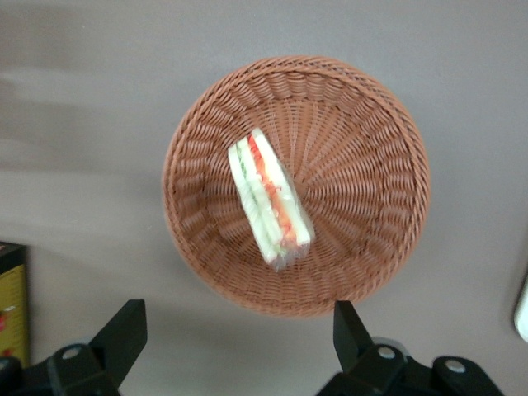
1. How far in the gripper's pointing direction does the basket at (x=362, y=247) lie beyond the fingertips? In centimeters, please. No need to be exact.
23 cm
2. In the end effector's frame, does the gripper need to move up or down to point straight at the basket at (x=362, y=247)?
down
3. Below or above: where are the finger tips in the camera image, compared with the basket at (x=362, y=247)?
below
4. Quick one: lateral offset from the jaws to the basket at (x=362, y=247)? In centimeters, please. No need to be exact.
13 cm right
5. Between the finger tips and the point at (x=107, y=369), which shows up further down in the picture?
the point at (x=107, y=369)
